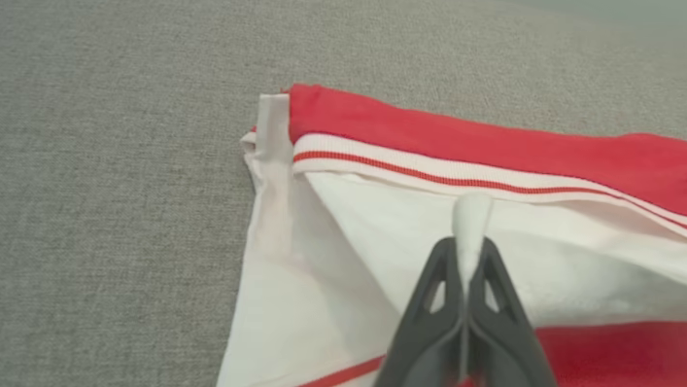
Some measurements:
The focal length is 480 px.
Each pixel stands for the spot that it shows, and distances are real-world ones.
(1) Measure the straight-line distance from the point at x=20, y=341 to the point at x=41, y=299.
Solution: 14 mm.
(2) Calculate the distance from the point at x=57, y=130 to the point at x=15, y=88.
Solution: 36 mm.
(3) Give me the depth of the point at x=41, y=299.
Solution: 158 mm.
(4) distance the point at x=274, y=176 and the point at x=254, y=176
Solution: 7 mm.
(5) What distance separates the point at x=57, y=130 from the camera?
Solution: 210 mm.
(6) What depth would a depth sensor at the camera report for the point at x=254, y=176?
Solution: 196 mm.
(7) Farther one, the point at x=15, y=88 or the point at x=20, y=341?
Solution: The point at x=15, y=88.
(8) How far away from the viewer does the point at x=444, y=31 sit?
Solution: 316 mm.
